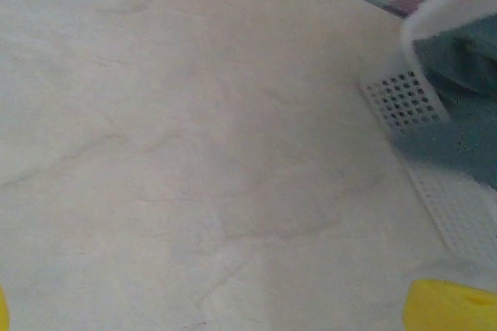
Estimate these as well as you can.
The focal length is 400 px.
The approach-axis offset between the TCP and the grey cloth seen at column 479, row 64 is 0.30 meters.
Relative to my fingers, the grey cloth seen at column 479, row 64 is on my right.
